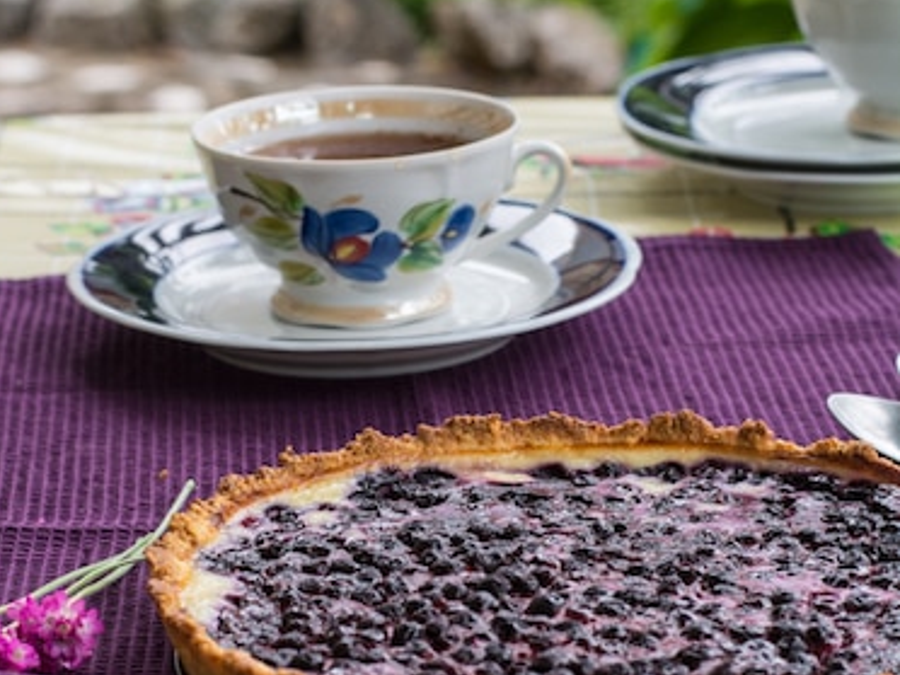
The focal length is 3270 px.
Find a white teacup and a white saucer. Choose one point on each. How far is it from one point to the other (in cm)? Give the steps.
White teacup: at (366, 192), depth ≈ 85.8 cm
White saucer: at (247, 332), depth ≈ 88.2 cm
Gap in the image plane ≈ 4.8 cm
Depth gap = 88.2 - 85.8 = 2.4 cm
Total distance = √(gap in the image plane² + depth gap²) = √(4.8² + 2.4²) = 5.4 cm
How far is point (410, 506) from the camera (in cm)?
75.4
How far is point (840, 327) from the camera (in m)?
0.912
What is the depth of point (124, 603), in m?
0.751
